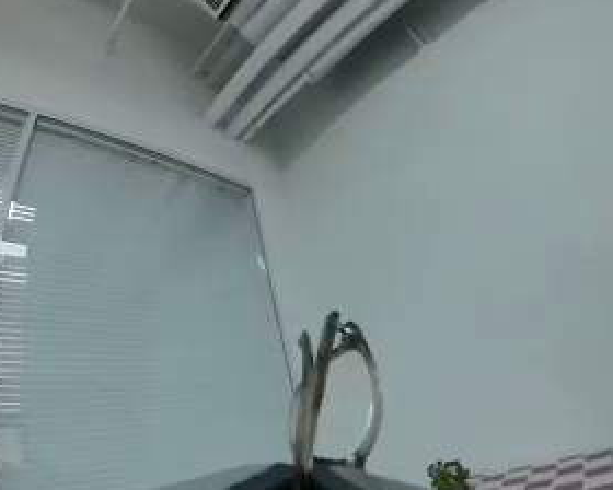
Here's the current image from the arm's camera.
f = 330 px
Question: the depth at point (353, 132)? Tell me briefly.
Answer: It's about 1.78 m away.

Question: Tell me which of point (226, 20) and point (544, 464) is more distant from the lens. Tell me briefly.
Answer: point (226, 20)

Question: Of point (530, 130) and point (419, 92), which sits deeper in the scene? Tell me briefly.
Answer: point (419, 92)

